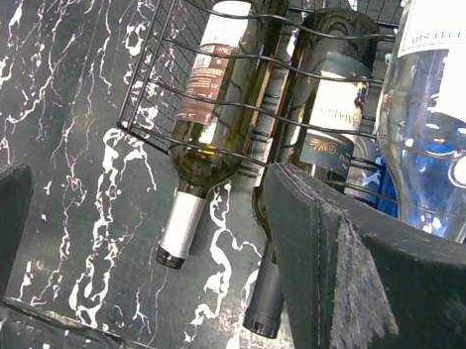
How big is the sideways gap from the hand to the green wine bottle at (232, 123), and which way?
Options: left by 66mm | right by 66mm
Answer: right by 66mm
How big is the sideways gap from the hand to the dark wine bottle at (334, 102), and which way?
Options: right by 148mm | left by 148mm
Answer: right by 148mm
Approach-axis distance from fingertips to the dark wine bottle at (334, 102), please.
Options: 161mm | 106mm
Answer: 161mm
what's the forward distance to the green wine bottle at (232, 123) from the fingertips along the approach axis
Options: 81mm | 355mm | 169mm
Answer: 169mm
